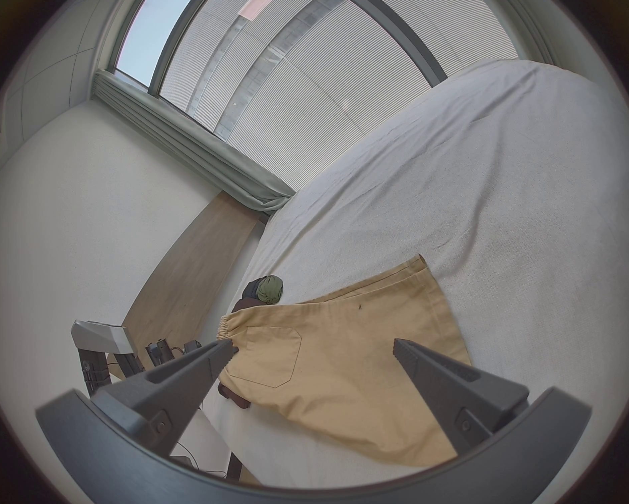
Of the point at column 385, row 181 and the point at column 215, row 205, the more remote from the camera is the point at column 215, row 205.
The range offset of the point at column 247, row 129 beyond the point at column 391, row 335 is 84.4 cm.
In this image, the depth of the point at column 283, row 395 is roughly 22.4 cm.
